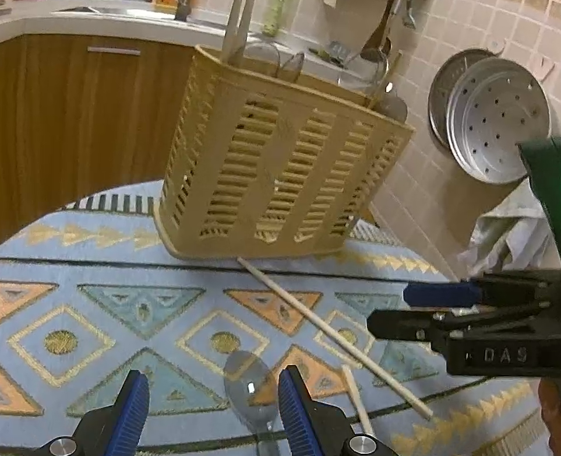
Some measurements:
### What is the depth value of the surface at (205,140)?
Roughly 21.7 centimetres.

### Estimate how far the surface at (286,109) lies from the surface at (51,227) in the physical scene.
Roughly 19.2 centimetres.

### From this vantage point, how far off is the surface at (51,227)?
Roughly 23.4 centimetres.

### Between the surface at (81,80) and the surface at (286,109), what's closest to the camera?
The surface at (286,109).

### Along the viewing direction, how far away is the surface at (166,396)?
Roughly 17.3 centimetres.

